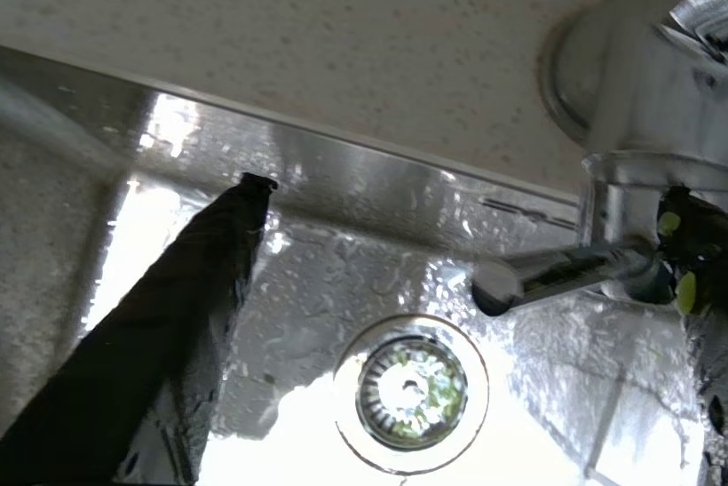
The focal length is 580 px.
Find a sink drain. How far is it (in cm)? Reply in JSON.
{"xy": [410, 377], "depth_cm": 40.5}
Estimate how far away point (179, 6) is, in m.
0.194
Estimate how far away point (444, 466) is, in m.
0.409
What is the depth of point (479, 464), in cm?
41.2
